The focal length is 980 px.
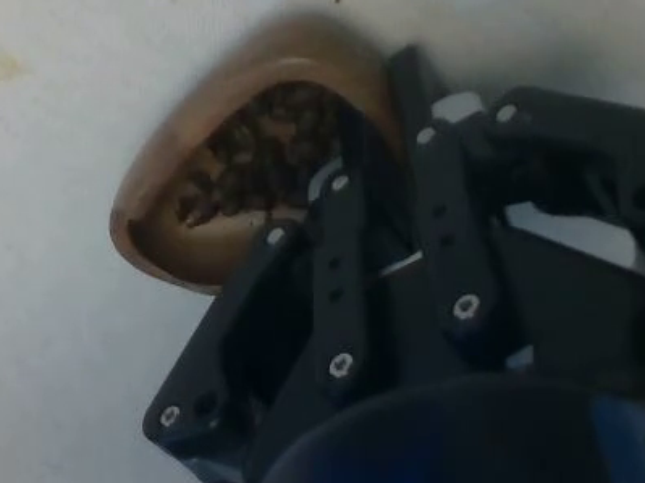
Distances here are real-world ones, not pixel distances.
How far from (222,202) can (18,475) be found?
203mm

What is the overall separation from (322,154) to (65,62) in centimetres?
7.6

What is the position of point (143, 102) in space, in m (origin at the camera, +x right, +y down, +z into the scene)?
(-0.051, -0.039, 0.276)

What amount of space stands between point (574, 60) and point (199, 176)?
0.10 m

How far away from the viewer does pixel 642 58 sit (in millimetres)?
251

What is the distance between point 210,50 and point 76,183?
2.65 inches

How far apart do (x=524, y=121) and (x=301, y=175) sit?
0.09 m

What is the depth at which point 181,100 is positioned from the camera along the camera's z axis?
0.900 feet

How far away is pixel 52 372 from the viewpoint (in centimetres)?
36.2

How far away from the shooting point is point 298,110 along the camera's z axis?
25.7 centimetres

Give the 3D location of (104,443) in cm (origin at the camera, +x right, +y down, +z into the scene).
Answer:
(-8.7, 8.1, 38.9)

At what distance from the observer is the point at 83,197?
303 millimetres

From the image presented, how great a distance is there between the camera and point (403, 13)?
249 millimetres

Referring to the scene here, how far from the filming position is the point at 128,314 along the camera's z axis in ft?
1.10

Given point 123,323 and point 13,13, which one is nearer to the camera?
point 13,13

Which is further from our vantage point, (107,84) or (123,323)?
(123,323)

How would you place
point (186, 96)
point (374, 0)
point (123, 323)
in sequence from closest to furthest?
point (374, 0) → point (186, 96) → point (123, 323)

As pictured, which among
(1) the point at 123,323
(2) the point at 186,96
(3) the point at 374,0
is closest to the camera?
(3) the point at 374,0

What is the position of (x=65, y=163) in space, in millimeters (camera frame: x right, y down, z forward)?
(-78, -24, 295)

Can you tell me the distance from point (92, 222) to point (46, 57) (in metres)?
0.06

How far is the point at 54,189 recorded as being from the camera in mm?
302

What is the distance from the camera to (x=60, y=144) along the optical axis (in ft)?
0.95
